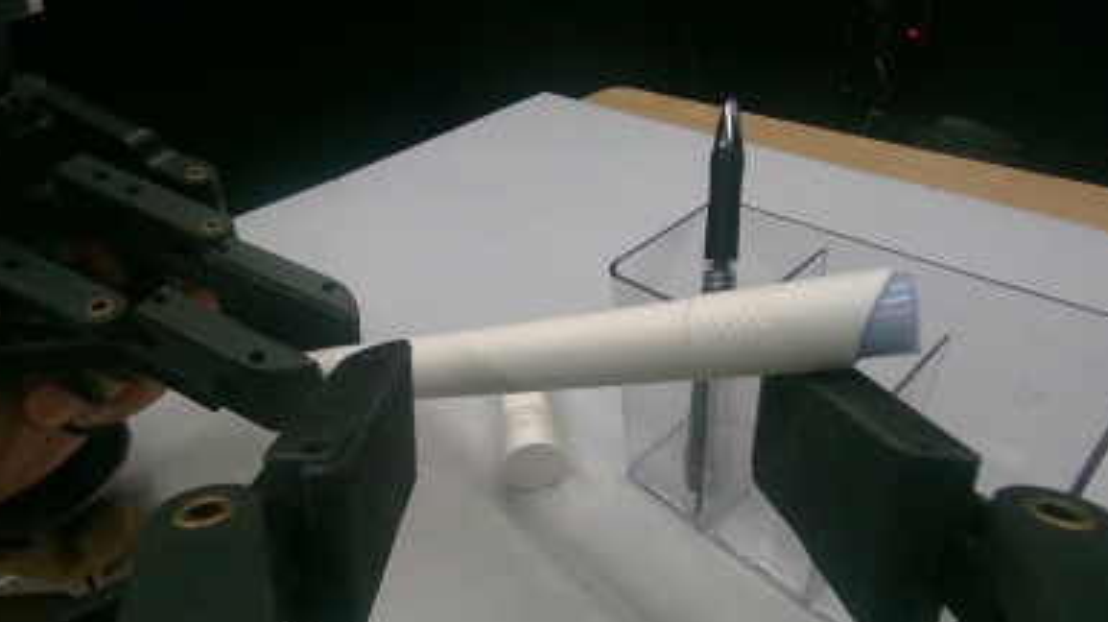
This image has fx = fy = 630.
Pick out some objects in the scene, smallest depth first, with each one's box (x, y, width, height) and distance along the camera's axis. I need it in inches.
1. black pen: [685, 98, 60, 420]; 8.3 in
2. white cap: [501, 392, 69, 98]; 10.0 in

